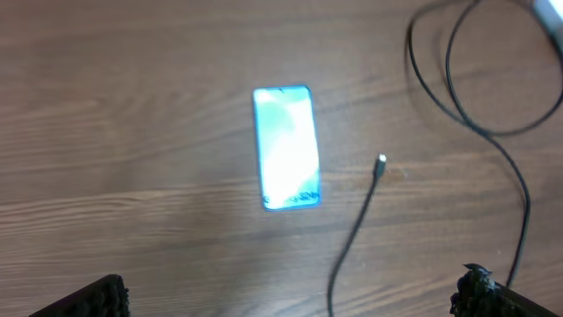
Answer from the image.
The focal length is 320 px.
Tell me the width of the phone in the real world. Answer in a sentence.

Edge to edge, the phone spans 7.9 cm.

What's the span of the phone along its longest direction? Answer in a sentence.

The longest visible dimension of the phone is 15.8 cm.

